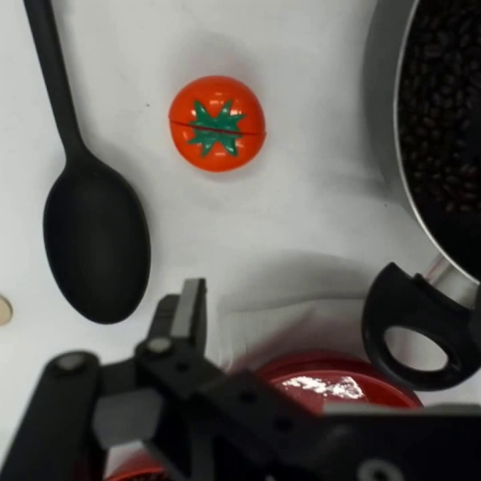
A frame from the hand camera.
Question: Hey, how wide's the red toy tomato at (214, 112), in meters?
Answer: 0.054 meters

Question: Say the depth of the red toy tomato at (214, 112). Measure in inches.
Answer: 11.0 inches

